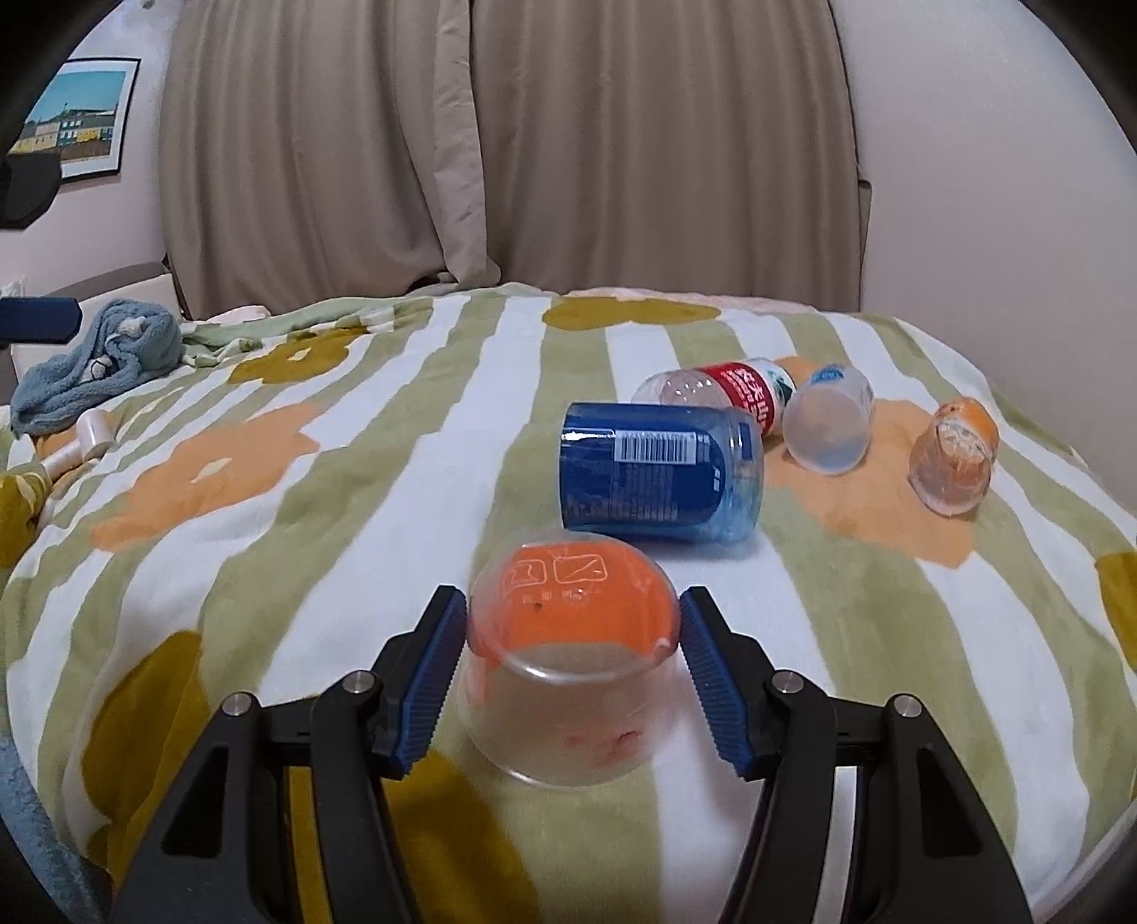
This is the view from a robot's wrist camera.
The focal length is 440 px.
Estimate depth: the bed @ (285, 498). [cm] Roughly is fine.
about 23 centimetres

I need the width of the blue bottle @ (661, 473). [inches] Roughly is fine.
about 2 inches

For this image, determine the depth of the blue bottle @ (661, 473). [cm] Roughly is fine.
about 17 centimetres

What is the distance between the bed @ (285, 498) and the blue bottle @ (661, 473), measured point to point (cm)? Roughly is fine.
about 22 centimetres

